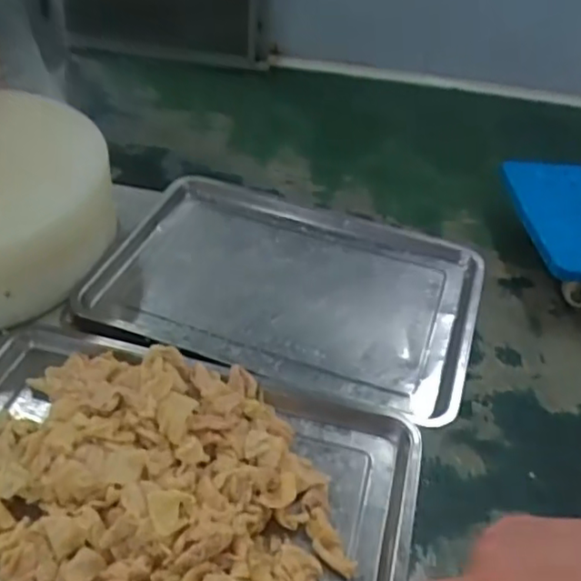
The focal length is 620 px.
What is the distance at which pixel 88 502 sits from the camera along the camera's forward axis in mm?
568

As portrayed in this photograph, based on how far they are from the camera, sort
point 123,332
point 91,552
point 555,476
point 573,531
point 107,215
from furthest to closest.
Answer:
point 555,476
point 107,215
point 123,332
point 91,552
point 573,531

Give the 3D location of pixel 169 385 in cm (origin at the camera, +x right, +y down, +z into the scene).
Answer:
(-12.7, 10.0, 64.8)

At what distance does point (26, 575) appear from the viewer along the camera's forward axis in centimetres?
53.1

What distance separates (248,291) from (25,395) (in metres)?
0.310

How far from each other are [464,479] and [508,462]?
0.128m

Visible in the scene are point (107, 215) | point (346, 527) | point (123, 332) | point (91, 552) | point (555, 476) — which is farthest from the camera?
point (555, 476)

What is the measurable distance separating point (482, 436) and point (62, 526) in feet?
4.861

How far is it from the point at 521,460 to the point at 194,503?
1.370m

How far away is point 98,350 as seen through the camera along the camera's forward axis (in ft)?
2.427

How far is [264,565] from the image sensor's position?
55.2cm

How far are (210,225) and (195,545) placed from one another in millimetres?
549

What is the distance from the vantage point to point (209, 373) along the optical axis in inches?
27.39

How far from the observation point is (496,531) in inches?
13.74

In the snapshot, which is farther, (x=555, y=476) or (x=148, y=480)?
(x=555, y=476)

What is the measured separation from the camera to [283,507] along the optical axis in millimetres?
585

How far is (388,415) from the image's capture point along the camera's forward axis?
2.220ft

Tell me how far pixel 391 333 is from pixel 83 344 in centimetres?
38.9

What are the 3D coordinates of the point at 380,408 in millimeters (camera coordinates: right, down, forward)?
(100, 131, 687)

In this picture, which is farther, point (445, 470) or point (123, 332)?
point (445, 470)

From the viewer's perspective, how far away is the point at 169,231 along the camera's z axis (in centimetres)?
93.9

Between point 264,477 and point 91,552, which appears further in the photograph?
point 264,477

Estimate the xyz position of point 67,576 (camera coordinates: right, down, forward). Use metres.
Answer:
(-0.187, 0.240, 0.516)
